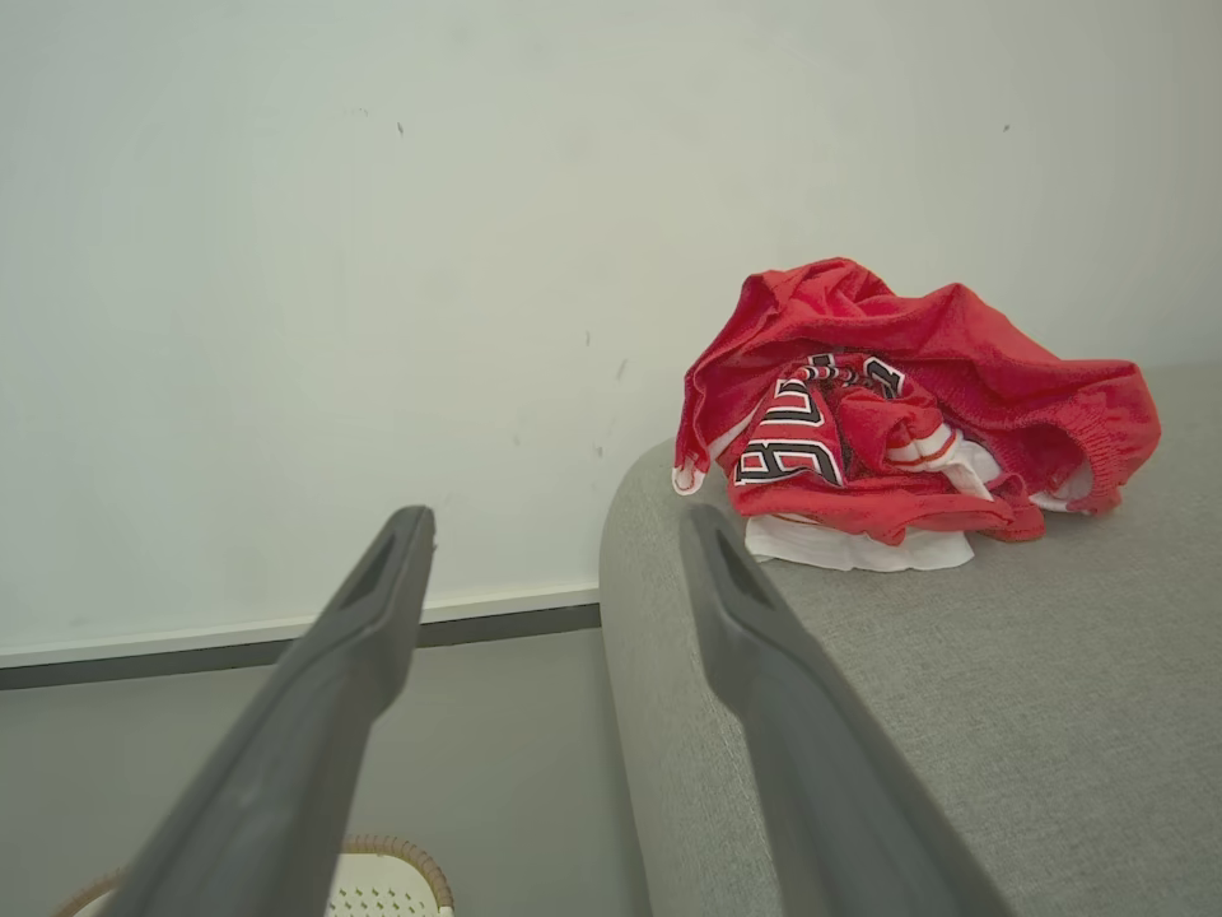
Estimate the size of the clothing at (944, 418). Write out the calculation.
Real span ~ 23.3 cm
Endpoints: (693, 367), (1143, 459)
Span in pixels = sqrt((1143 - 693)**2 + (459 - 367)**2) = 459 px
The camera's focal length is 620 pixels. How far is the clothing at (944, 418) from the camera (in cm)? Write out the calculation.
Depth = focal length * real span / span in pixels = 620 * 23.3 / 459 = 31.5 cm
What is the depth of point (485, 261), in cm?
60.0
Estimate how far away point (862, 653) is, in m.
0.294
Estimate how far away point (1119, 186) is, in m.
0.582
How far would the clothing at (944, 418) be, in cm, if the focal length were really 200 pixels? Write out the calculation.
Depth = focal length * real span / span in pixels = 200 * 23.3 / 459 = 10.2 cm
